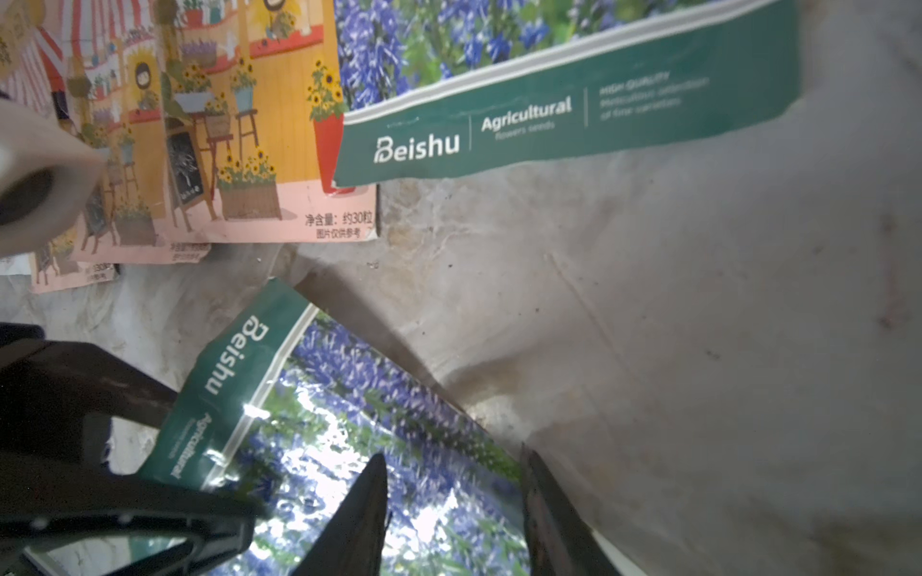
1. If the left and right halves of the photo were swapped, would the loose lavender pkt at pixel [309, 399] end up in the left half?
no
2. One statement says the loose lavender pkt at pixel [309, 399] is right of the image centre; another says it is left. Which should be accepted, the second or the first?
the second
